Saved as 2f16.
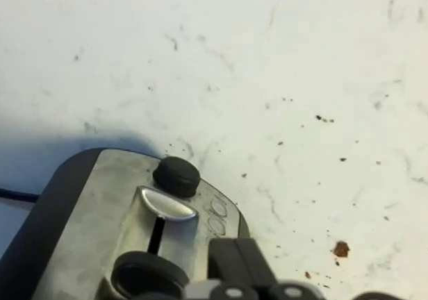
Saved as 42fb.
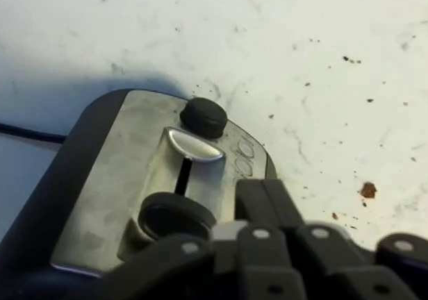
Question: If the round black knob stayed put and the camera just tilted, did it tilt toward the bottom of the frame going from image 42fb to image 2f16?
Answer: no

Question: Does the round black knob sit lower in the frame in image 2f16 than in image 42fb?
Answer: yes

